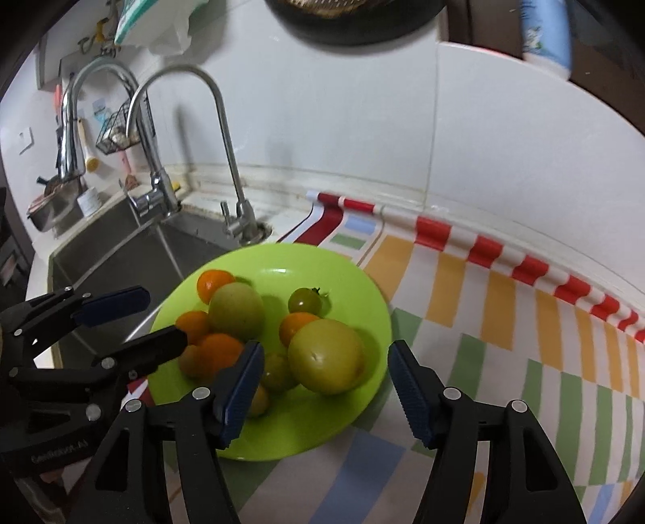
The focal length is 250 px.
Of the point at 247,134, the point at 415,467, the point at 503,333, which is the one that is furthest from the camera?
the point at 247,134

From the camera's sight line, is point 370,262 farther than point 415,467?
Yes

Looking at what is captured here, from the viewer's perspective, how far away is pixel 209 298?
0.691 ft

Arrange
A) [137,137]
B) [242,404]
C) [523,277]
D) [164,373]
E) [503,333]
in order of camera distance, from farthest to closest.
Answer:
[137,137] > [523,277] > [503,333] > [164,373] > [242,404]

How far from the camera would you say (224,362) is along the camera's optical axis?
149 mm

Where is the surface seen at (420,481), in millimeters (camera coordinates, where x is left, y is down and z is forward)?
(-63, 136, 115)

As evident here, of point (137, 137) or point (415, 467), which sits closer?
point (415, 467)

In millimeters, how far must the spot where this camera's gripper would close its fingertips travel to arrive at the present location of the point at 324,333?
18

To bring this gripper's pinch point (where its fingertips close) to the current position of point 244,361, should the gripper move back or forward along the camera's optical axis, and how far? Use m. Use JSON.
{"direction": "back", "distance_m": 0.034}

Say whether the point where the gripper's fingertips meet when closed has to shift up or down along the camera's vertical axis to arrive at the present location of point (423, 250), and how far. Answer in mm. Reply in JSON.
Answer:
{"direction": "up", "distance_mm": 69}

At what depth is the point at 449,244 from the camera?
0.271 metres

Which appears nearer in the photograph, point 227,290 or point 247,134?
point 227,290

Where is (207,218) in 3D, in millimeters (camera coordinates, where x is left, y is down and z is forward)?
(221, -111, 418)

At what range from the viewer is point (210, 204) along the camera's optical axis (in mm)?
430

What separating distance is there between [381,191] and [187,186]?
470 millimetres

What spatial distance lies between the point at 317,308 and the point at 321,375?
75mm

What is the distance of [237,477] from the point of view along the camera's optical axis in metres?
0.121

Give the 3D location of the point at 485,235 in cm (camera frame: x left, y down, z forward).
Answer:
(-18.2, -4.8, 23.9)

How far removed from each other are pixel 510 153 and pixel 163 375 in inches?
15.27

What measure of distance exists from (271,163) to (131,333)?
1.060ft

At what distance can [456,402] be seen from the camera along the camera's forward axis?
0.220 ft

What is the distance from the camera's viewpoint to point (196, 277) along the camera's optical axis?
0.244m

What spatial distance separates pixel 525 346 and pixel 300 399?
21.3 cm

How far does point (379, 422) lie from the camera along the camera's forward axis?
15.2 centimetres

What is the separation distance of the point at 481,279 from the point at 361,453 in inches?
8.63

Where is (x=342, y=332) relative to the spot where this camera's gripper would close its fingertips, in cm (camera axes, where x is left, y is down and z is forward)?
(-0.9, -0.3, 2.0)

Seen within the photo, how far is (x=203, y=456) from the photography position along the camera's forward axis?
46 mm
